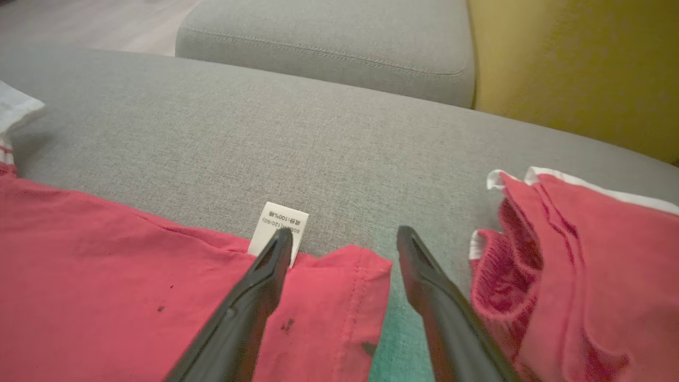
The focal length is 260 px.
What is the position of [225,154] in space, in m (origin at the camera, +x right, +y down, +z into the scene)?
(-0.091, -0.029, 0.209)

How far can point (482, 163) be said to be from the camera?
235mm

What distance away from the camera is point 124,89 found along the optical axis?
259mm

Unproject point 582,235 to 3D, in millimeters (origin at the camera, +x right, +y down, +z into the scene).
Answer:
(116, 21, 122)

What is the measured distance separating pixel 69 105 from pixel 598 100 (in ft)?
2.036

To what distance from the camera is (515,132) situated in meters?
0.281

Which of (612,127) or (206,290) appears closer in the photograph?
(206,290)

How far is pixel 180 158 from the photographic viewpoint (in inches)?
7.94

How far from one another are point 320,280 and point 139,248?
4.39 inches

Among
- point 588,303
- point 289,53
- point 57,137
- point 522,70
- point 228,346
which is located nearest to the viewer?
point 228,346

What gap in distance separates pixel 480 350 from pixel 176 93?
1.026 feet

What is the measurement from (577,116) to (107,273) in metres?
0.549

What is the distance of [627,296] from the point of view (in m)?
0.100

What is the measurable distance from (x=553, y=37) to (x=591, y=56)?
5.4 cm

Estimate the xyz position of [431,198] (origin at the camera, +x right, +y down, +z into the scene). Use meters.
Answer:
(0.070, 0.006, 0.200)

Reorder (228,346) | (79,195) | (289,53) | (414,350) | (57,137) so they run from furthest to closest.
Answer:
(289,53) → (57,137) → (79,195) → (414,350) → (228,346)

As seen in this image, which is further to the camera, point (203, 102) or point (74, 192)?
point (203, 102)

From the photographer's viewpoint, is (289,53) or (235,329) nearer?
(235,329)

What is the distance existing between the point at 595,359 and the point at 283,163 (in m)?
0.198

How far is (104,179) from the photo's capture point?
18.3cm

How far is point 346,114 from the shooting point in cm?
26.3

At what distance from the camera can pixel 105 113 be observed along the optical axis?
0.755 feet

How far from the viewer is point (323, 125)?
0.246 m
